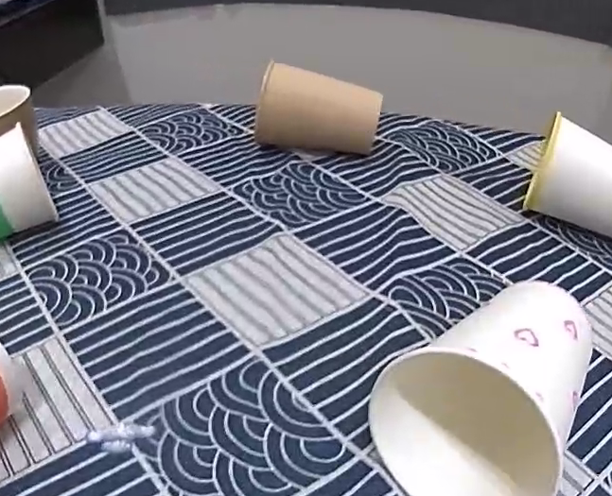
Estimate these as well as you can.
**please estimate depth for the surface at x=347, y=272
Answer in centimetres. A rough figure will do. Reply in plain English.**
That's 33cm.

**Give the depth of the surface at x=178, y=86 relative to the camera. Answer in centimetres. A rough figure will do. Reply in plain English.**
Looks like 112cm.

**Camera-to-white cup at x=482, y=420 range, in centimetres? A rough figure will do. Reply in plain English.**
Roughly 21cm from the viewpoint.

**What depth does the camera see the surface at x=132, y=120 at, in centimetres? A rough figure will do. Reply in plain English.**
That's 53cm.

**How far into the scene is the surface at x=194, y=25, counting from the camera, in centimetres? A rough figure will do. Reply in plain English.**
I'd say 103cm.

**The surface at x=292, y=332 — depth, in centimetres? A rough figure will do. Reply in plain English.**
Estimated at 29cm.

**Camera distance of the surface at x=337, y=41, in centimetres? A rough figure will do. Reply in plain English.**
Its depth is about 100cm.

